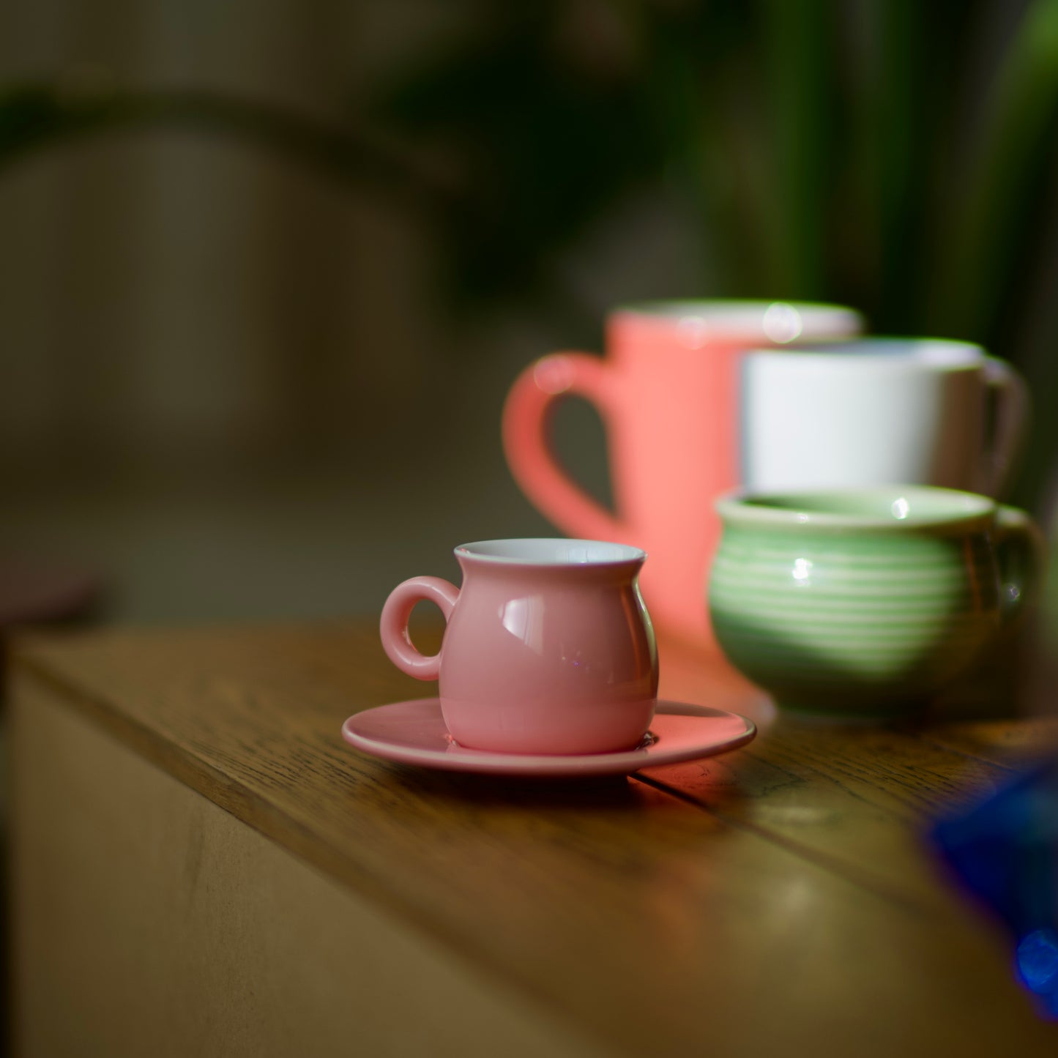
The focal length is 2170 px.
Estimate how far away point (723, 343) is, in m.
0.840
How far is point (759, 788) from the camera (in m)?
0.677
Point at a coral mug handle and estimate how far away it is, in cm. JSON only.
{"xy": [537, 439], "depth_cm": 91.9}
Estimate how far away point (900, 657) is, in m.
0.728
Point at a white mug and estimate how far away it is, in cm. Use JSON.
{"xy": [880, 416], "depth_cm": 80.4}
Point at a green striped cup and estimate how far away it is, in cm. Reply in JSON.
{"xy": [865, 591], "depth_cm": 72.4}
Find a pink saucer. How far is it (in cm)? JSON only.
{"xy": [444, 753], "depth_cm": 65.5}
